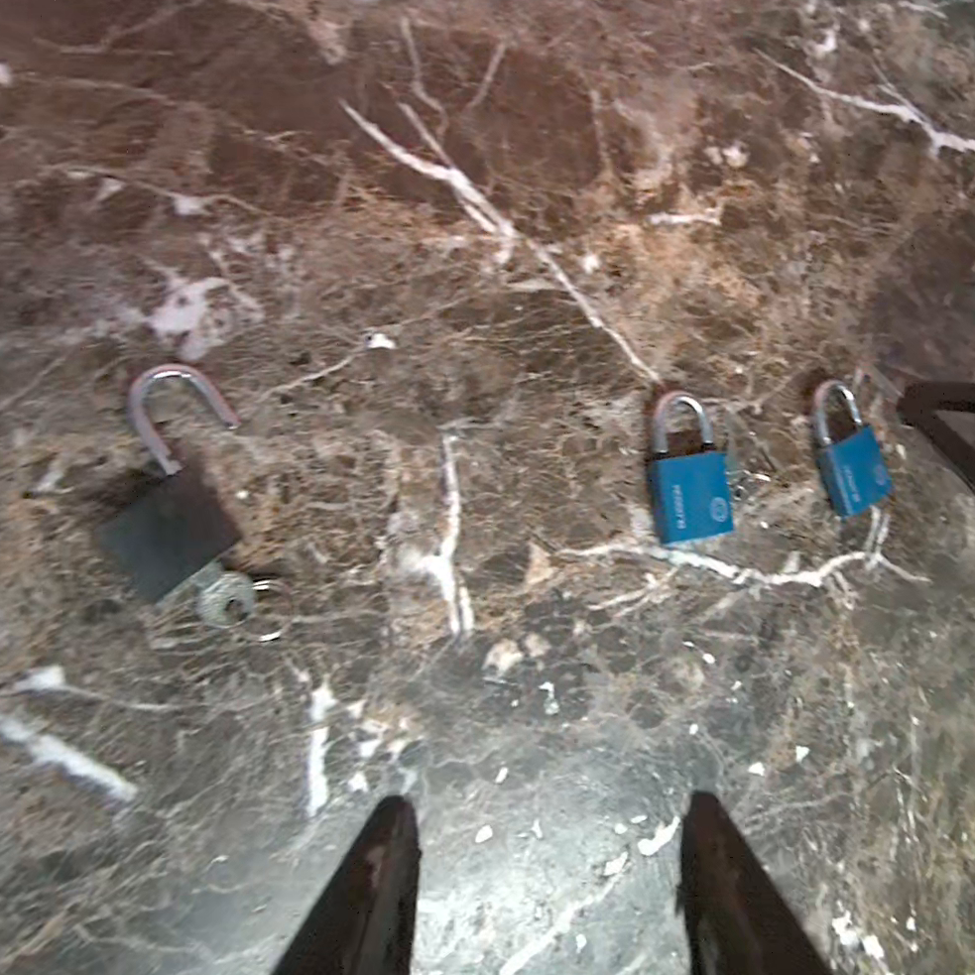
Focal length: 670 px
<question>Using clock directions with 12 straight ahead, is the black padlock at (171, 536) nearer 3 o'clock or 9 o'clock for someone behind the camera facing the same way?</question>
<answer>9 o'clock</answer>
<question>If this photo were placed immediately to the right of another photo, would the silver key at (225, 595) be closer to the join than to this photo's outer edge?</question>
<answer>Yes</answer>
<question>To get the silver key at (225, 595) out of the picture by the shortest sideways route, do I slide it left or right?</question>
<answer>Left</answer>
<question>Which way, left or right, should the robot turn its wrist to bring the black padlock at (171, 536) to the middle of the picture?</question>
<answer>Left</answer>
